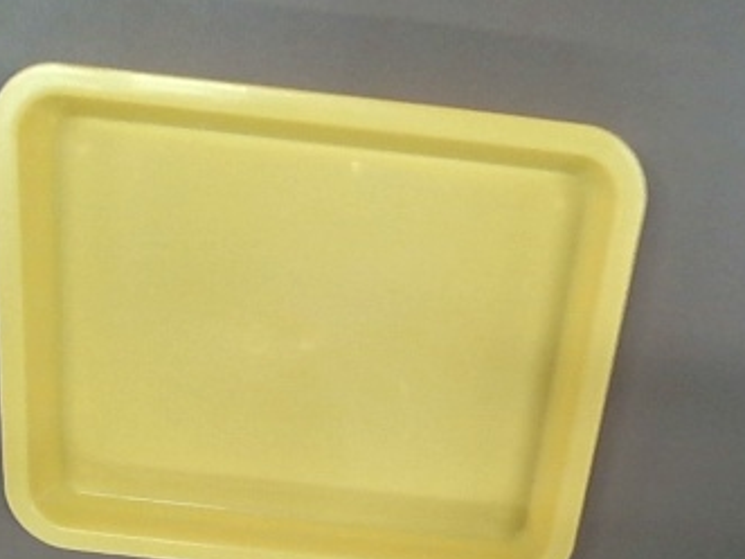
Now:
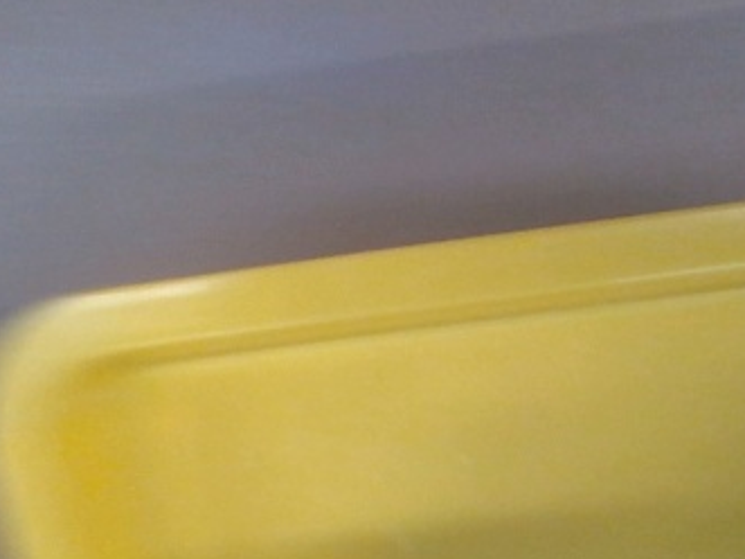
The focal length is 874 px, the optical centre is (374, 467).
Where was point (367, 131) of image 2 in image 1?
[202, 26]
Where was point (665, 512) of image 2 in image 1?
[317, 256]
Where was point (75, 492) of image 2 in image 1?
[27, 163]
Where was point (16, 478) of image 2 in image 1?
[1, 142]
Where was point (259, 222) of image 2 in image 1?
[144, 56]
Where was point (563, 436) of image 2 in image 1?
[272, 202]
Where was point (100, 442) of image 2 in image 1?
[45, 145]
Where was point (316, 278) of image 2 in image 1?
[158, 82]
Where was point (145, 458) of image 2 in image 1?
[65, 162]
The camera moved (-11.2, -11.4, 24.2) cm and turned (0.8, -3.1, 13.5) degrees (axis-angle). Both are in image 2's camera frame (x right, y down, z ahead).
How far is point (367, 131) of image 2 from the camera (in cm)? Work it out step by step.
Same point in image 1: (202, 26)
Lens distortion: small
Without the rotation = (202, 26) rotated by (-0.8, 3.1, -13.5) degrees = (157, 92)
Shift in x = 157 − 367 = -210 px
Pixels from centre = 157 − 374 = -217 px
Depth = (focal length × move right − pixels from centre × move ahead) / shift = (874 × (-11.2) − (-217) × 24.2) / (-210) = (-9788.8 − (-5251.4)) / (-210) = -4537.4 / (-210) = 21.6 cm
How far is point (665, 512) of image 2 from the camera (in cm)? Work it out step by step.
Same point in image 1: (317, 256)
Lens distortion: small
Without the rotation = (317, 256) rotated by (-0.8, 3.1, -13.5) degrees = (318, 283)
Shift in x = 318 − 665 = -347 px
Pixels from centre = 318 − 374 = -56 px
Depth = (focal length × move right − pixels from centre × move ahead) / shift = (874 × (-11.2) − (-56) × 24.2) / (-347) = (-9788.8 − (-1355.2)) / (-347) = -8433.6 / (-347) = 24.3 cm
